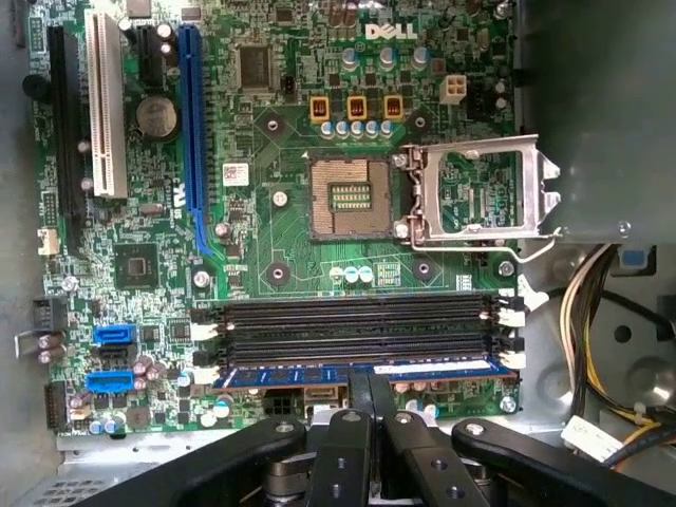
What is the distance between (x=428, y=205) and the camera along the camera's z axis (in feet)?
0.680

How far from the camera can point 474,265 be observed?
0.708ft

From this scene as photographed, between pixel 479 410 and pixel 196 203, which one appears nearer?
pixel 196 203

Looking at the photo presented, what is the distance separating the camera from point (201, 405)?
8.47 inches

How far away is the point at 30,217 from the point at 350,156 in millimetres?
161

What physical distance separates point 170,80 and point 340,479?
198 millimetres

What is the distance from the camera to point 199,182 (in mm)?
200

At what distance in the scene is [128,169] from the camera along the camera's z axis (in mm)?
209

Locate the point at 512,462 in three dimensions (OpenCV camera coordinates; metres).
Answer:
(0.040, 0.047, 0.095)

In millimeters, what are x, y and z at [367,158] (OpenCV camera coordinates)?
(14, -50, 211)

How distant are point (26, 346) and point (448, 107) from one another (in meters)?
0.239

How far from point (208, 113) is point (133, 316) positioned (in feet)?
0.360

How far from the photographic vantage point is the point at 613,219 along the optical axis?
0.513 ft

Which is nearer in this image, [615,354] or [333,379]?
[333,379]

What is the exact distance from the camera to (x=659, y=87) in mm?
133

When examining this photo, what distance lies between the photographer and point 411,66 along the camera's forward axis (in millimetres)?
210

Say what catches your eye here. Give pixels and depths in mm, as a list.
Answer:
- ram (318, 374): 194 mm
- green motherboard (286, 243): 213 mm
- empty processor socket (350, 198): 212 mm

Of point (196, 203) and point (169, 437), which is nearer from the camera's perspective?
point (196, 203)
